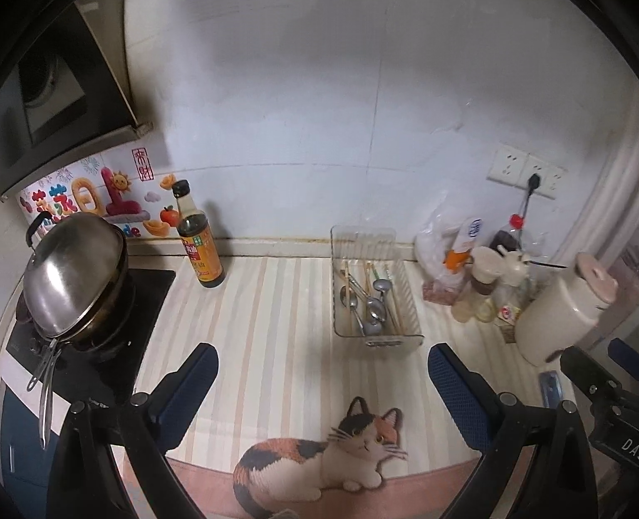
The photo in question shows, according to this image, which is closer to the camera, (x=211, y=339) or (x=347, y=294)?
(x=211, y=339)

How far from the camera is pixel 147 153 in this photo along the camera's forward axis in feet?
1.353

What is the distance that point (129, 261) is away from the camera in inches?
22.90

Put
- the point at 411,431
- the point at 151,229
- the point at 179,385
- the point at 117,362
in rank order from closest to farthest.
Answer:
the point at 179,385 < the point at 411,431 < the point at 117,362 < the point at 151,229

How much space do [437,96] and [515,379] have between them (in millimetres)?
583

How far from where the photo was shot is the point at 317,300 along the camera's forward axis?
525 millimetres

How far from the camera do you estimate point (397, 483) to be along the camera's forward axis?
0.273 meters

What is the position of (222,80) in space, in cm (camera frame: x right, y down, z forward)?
(-16.2, -30.2, 33.0)

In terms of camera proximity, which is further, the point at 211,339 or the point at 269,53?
the point at 211,339

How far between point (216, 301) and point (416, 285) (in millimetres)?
448

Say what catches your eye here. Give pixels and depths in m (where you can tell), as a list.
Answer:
- printed calico cat (320,458): 0.309 m
- whole wok (77,275)
- striped countertop mat (274,321): 0.486 m
- tray (406,317): 0.499 m
- dark range hood (49,92)
- black cooktop (148,292): 0.512 m

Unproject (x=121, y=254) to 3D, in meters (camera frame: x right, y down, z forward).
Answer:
(-0.386, -0.014, 0.390)

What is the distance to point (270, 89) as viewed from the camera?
0.349m

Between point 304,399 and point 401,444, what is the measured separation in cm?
18.4

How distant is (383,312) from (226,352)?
0.320 m

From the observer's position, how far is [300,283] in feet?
1.821

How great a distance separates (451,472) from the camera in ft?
0.899

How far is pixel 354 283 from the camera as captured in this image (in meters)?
0.557
